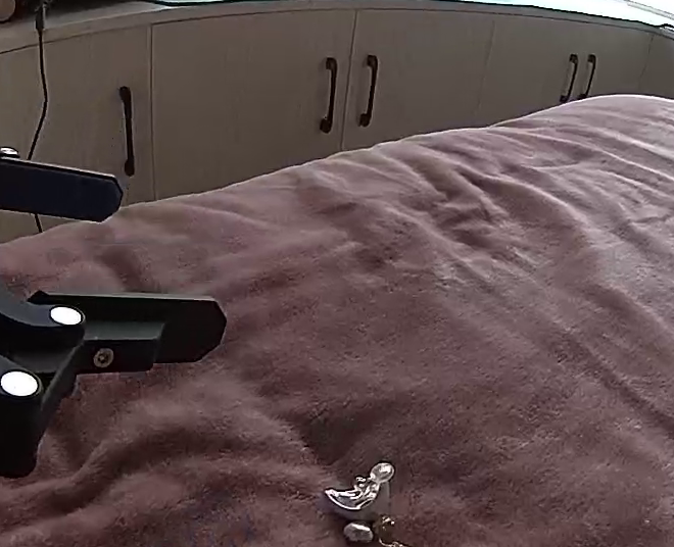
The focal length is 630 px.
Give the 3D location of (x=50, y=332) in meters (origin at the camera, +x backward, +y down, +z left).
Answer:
(-0.123, 0.010, 0.061)

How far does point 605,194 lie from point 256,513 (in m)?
0.374

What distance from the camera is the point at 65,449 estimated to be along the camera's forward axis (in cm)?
25.0

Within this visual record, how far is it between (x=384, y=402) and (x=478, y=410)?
1.68 inches

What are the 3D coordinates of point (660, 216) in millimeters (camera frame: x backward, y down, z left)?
(-453, -52, -253)

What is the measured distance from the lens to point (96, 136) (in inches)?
32.30

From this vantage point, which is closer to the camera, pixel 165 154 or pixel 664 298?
pixel 664 298

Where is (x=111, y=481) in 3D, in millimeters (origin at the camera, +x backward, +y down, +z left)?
(-239, 81, 96)

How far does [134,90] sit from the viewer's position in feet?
2.699

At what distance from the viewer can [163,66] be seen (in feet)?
2.738

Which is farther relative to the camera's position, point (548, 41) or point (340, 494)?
point (548, 41)

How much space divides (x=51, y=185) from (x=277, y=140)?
0.822 m

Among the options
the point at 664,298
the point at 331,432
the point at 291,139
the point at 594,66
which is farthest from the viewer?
the point at 594,66

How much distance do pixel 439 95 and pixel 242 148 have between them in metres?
0.426

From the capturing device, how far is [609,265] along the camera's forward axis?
373 mm

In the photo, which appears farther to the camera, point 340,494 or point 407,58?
point 407,58

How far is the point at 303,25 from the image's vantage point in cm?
93.6

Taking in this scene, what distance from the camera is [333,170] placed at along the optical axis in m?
0.491

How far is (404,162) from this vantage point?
501 mm

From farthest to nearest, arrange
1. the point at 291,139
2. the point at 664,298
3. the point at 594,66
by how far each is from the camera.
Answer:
the point at 594,66, the point at 291,139, the point at 664,298

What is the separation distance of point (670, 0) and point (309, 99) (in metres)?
1.823

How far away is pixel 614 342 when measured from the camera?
0.313m

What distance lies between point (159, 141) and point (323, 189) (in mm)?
528
